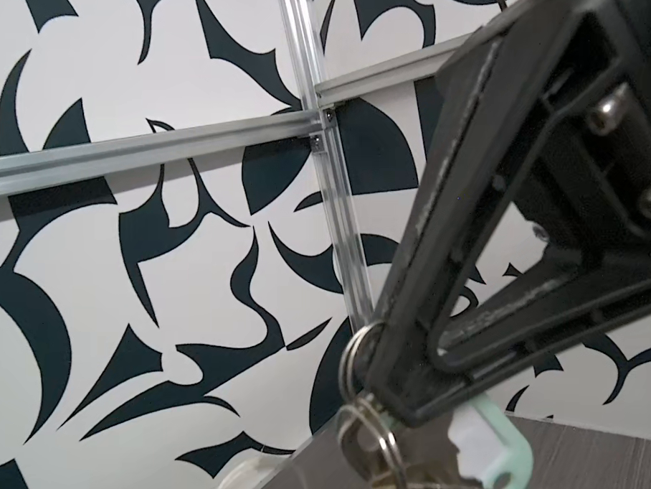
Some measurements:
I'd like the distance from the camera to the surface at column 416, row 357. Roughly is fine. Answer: It's roughly 10 cm from the lens.
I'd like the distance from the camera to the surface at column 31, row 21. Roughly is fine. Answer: It's roughly 51 cm from the lens.
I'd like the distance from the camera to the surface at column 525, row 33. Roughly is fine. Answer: It's roughly 9 cm from the lens.
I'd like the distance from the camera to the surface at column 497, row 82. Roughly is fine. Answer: It's roughly 9 cm from the lens.
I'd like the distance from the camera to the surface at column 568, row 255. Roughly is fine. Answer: It's roughly 12 cm from the lens.
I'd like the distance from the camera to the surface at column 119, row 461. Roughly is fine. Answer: It's roughly 54 cm from the lens.
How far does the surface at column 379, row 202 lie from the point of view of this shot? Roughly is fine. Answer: Roughly 75 cm.
